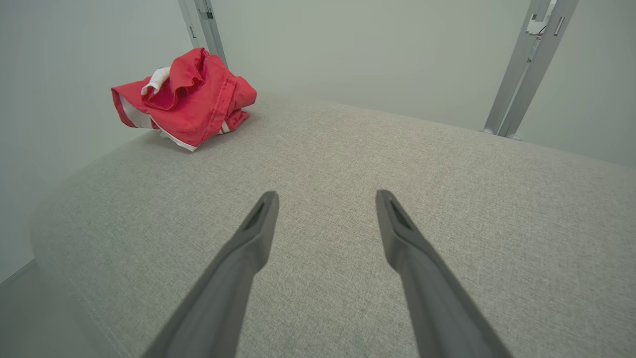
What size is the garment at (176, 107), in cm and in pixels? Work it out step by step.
Real size ≈ 19.6 cm
Opposite edges: (136, 127), (240, 77)
Size in pixels = √((240 − 136)² + (127 − 77)²) = 115 px
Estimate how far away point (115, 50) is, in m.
0.657
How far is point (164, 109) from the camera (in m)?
0.366
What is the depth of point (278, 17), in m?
0.778
